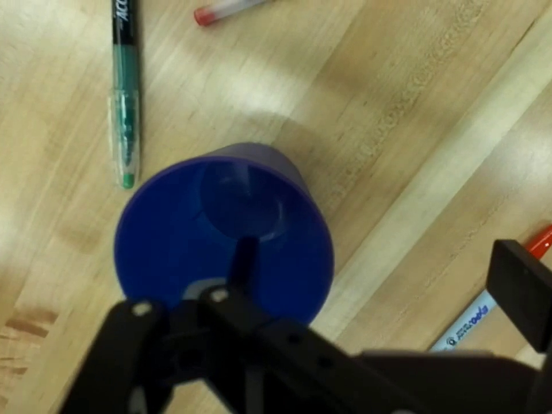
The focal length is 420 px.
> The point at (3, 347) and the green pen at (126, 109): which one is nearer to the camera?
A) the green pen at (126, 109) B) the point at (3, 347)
A
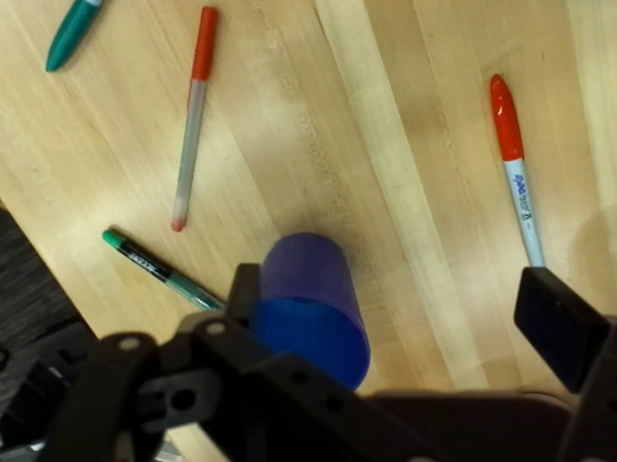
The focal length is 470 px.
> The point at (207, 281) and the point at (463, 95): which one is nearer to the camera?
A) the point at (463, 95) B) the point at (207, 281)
A
